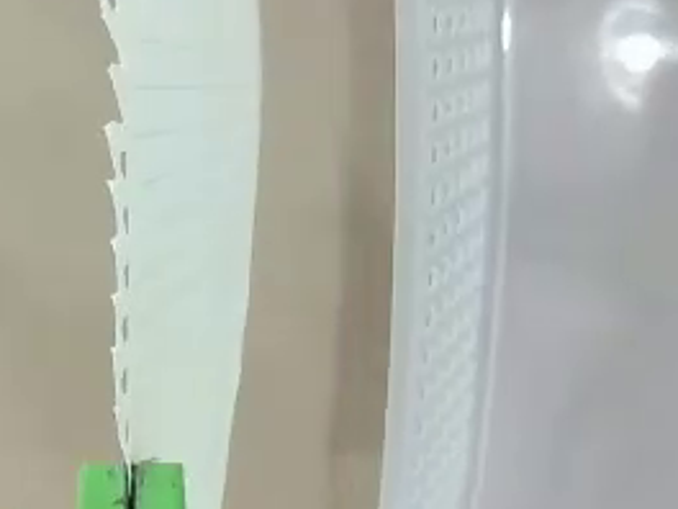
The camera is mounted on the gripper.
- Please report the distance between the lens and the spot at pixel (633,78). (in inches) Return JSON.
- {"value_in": 11.3}
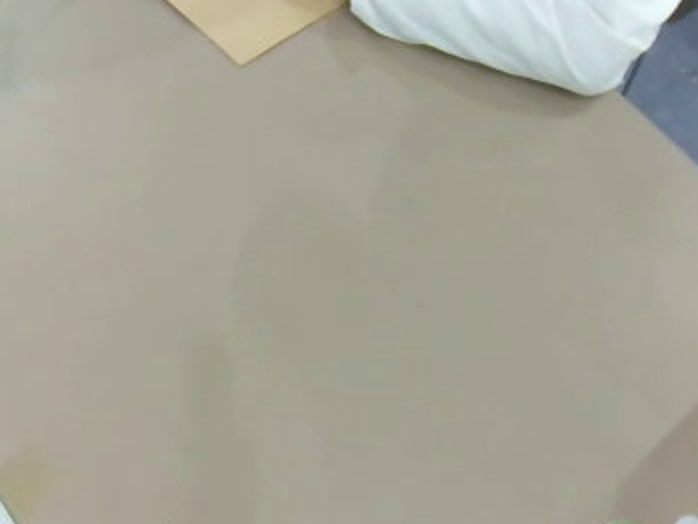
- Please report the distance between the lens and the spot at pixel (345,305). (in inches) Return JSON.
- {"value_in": 20.3}
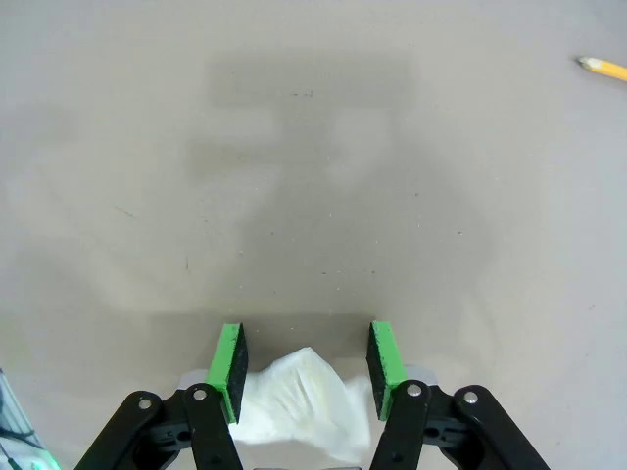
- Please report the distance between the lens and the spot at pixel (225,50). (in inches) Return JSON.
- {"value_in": 4.7}
